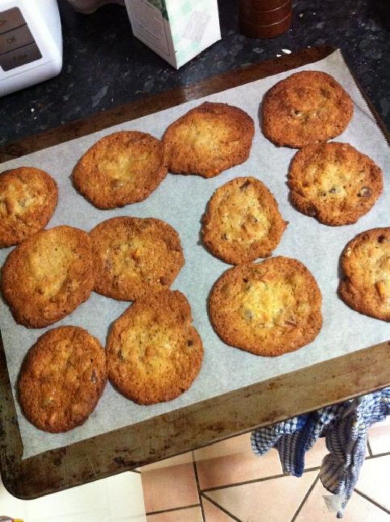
5.6 centimetres of clearance, enough for the cookie at (266, 307)? Write 1 for yes and 0 for no.
0
